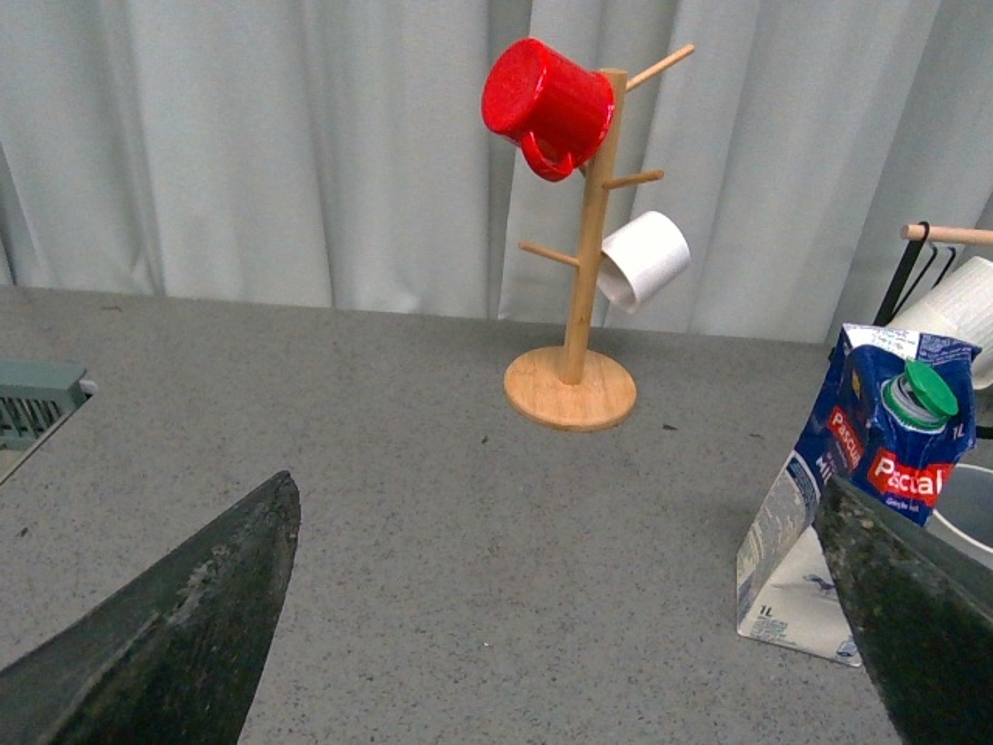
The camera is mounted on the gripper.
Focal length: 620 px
Per the end effector's camera, does it need to go up or down to point at the red mug? Reply in plain English.
Up.
Quick one: depth of the red mug? Reply in plain English.
The camera is 41.0 cm from the red mug.
